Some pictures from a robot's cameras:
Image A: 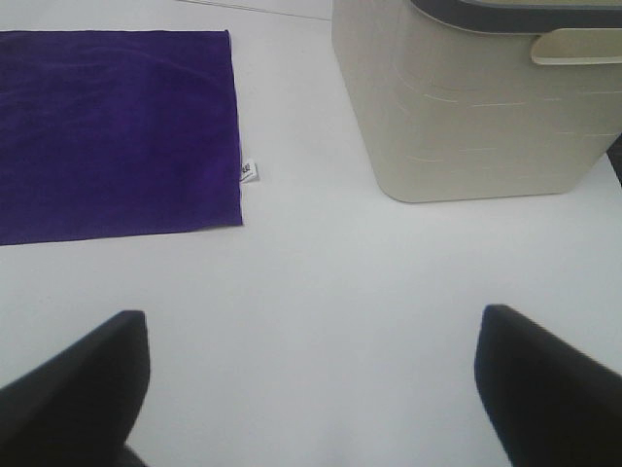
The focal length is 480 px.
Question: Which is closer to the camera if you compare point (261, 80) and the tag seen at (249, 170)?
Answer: Closer: the tag seen at (249, 170)

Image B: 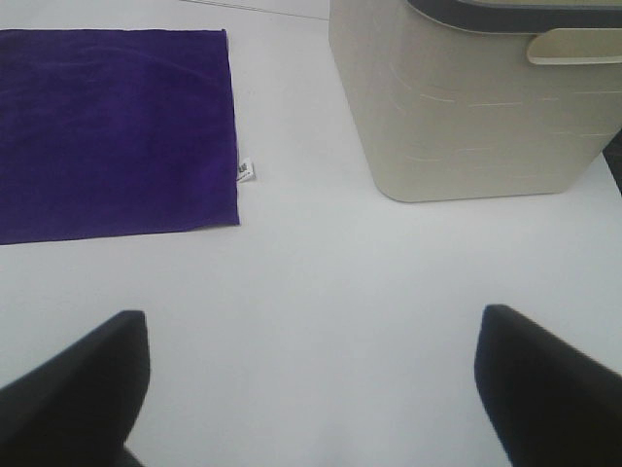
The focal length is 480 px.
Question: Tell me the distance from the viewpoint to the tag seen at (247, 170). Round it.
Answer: Maybe 19 inches.

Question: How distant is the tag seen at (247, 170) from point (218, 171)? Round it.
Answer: The distance is about 1 inch.

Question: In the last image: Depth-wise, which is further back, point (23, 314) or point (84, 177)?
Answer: Point (84, 177), I'd say.

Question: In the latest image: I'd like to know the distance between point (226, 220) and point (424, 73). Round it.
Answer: Around 8 inches.

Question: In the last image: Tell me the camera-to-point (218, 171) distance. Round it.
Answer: 18 inches from the camera.

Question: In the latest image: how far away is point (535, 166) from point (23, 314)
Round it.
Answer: approx 17 inches

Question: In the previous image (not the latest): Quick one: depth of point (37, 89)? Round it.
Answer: Maybe 20 inches.

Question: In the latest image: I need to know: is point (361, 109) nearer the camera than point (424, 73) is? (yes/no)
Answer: no

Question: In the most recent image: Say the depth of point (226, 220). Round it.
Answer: 17 inches from the camera.

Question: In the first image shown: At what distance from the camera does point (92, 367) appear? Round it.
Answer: 4 inches from the camera.

